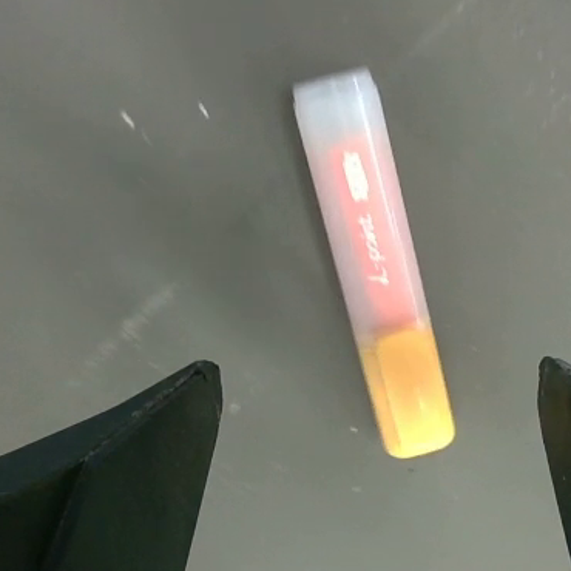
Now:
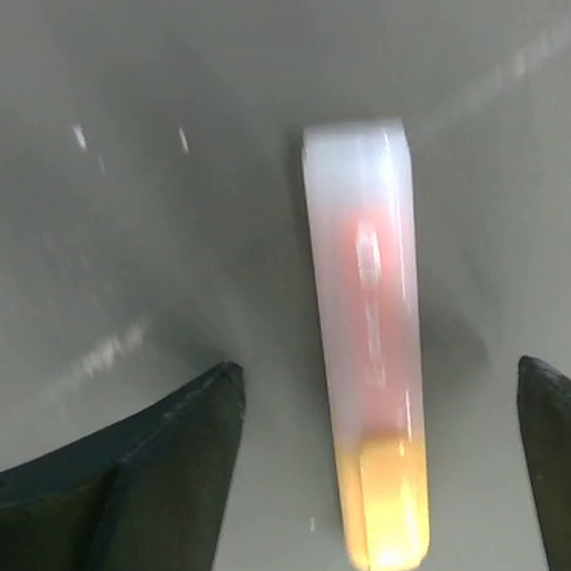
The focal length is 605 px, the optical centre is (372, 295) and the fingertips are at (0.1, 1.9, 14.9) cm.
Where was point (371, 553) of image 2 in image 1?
[399, 434]
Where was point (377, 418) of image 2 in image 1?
[385, 313]
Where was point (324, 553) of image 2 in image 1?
[365, 450]
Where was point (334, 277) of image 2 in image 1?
[331, 200]
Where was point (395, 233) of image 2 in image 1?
[376, 156]
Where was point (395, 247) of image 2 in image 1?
[377, 167]
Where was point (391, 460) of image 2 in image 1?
[403, 347]
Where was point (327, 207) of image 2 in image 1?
[318, 144]
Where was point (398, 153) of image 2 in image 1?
[368, 91]
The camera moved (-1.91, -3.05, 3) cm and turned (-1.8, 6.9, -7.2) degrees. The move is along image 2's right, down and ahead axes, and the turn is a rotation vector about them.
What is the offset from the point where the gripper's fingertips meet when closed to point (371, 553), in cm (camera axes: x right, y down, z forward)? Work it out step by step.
Match in image 1: (399, 434)
Lens distortion: small
With the camera's turn undone = (399, 434) rotated by (1.8, -6.9, 7.2) degrees = (310, 412)
Disparity in y = 412 − 553 = -141 px
Pixels from centre = 412 − 295 = 117 px
Depth = (focal length × move down − pixels from centre × move ahead) / disparity = (605 × (-3.05) − 117 × 3) / (-141) = (-1845.25 − 351) / (-141) = -2196.25 / (-141) = 15.6 cm
Right of the camera = (x − centre x) × depth / focal length = (371 − 372) × 15.6 / 605 = 0.0 cm
Down from the camera = (y − centre y) × depth / focal length = (553 − 295) × 15.6 / 605 = 6.7 cm
Offset = (right, down, depth) − fingertips = (0.0, 6.7, 15.6) − (0.1, 1.9, 14.9) = (-0.1, 4.8, 0.7) cm
Between the fingers? no
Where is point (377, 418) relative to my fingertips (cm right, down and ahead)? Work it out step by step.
Match in image 1: (385, 313)
Lens distortion: small
With the camera's turn undone = (385, 313) rotated by (1.8, -6.9, 7.2) degrees = (311, 291)
Disparity in y = 291 − 418 = -127 px
Pixels from centre = 291 − 295 = -4 px
Depth = (focal length × move down − pixels from centre × move ahead) / disparity = (605 × (-3.05) − (-4) × 3) / (-127) = (-1845.25 − (-12)) / (-127) = -1833.25 / (-127) = 14.4 cm
Right of the camera = (x − centre x) × depth / focal length = (377 − 372) × 14.4 / 605 = 0.1 cm
Down from the camera = (y − centre y) × depth / focal length = (418 − 295) × 14.4 / 605 = 2.9 cm
Offset = (right, down, depth) − fingertips = (0.1, 2.9, 14.4) − (0.1, 1.9, 14.9) = (0.0, 1.0, -0.5) cm
Between the fingers? yes
